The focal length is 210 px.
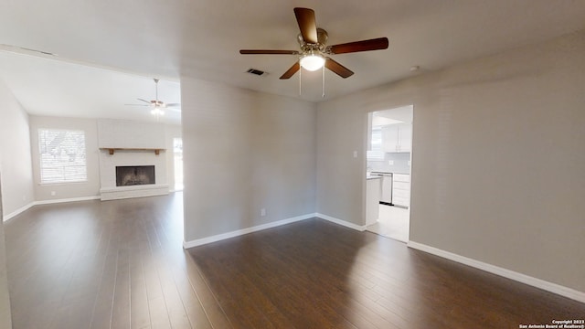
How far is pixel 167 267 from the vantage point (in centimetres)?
261

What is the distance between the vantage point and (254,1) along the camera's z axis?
5.31ft

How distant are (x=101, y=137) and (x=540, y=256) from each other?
9.84 m

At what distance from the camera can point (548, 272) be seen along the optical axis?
2166 millimetres

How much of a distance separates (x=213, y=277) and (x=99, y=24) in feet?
8.98

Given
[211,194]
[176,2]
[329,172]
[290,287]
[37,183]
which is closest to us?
[176,2]

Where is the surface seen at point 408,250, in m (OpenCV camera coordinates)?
(1.70, 1.27, 3.07)

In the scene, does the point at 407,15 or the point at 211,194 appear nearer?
the point at 407,15

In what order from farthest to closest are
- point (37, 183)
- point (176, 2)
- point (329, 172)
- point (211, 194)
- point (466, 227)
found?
point (37, 183) → point (329, 172) → point (211, 194) → point (466, 227) → point (176, 2)

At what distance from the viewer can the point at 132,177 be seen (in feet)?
23.4

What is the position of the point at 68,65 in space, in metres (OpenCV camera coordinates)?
(-4.04, -1.78, 3.76)

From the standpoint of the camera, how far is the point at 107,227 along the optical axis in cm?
407

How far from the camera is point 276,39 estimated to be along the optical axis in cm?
214

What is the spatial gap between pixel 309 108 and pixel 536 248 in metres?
3.87

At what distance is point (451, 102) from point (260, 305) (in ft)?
10.9

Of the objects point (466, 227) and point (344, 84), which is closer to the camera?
point (466, 227)

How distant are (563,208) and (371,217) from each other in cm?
246

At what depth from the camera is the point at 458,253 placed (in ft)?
9.03

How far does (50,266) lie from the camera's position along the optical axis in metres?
2.60

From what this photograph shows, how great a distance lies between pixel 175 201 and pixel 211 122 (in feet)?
14.0

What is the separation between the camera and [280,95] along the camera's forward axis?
4.09m

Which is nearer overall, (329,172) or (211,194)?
(211,194)

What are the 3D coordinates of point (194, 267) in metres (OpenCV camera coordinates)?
(-1.23, 1.29, 2.62)
